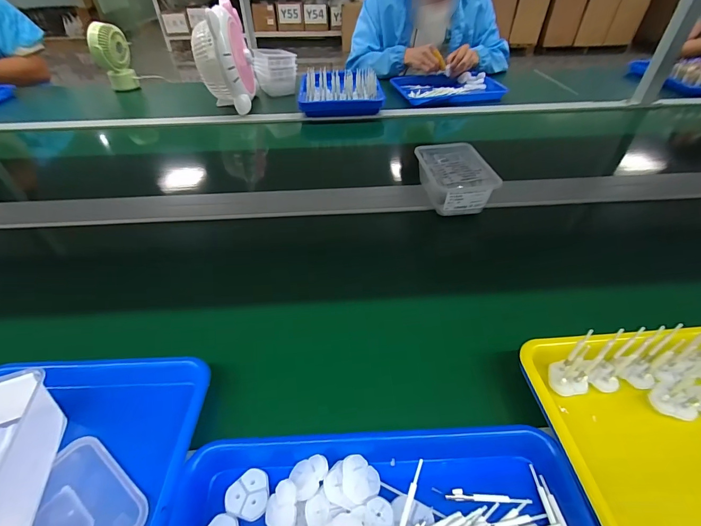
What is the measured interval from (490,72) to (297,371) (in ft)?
4.207

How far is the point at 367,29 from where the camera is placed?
1.341 metres

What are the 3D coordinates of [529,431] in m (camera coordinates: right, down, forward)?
(0.164, 0.154, 0.315)

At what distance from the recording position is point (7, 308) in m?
1.274

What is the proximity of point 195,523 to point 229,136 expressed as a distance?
0.993 m

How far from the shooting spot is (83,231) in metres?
1.404

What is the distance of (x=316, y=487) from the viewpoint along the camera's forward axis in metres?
0.286

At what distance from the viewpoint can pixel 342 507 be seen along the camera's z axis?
284 millimetres

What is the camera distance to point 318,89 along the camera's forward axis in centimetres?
101.7

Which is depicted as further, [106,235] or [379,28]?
[106,235]

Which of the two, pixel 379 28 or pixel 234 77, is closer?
pixel 234 77

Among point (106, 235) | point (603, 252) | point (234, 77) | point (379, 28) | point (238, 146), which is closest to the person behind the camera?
point (234, 77)

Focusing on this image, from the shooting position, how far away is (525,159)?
4.570ft

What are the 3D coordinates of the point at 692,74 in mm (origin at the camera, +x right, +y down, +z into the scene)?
(1149, -633, 1155)

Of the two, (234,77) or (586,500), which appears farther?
(234,77)

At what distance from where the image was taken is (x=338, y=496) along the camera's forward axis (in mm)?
285

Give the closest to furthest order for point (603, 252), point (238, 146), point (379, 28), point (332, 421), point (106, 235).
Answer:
point (332, 421) → point (238, 146) → point (603, 252) → point (379, 28) → point (106, 235)

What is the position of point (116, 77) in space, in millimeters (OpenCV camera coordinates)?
(-814, -648, 1200)

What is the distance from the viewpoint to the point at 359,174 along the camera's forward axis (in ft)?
3.806

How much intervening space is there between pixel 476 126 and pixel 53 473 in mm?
1579

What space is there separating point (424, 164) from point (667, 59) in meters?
0.912

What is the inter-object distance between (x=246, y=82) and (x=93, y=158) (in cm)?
125.3

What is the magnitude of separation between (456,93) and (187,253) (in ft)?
4.551
